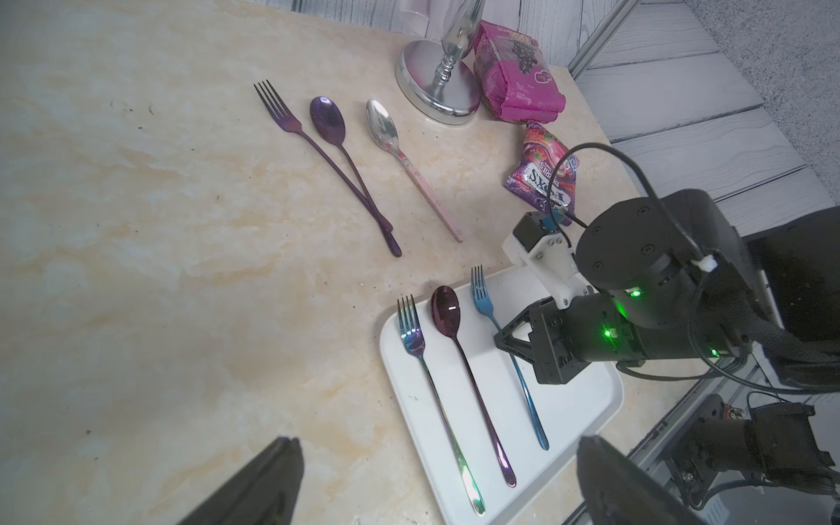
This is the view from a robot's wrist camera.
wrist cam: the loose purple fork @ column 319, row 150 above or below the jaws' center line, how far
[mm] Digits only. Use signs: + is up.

51

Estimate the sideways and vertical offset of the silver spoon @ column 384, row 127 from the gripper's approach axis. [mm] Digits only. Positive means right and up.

-52, 72

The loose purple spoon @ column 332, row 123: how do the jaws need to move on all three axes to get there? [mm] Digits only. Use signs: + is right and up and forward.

-110, 77, 321

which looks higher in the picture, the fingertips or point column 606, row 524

the fingertips

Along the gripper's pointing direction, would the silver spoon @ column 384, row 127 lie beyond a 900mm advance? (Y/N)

N

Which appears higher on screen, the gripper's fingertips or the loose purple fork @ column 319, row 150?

the loose purple fork @ column 319, row 150

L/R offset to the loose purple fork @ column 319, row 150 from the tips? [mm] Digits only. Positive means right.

-122

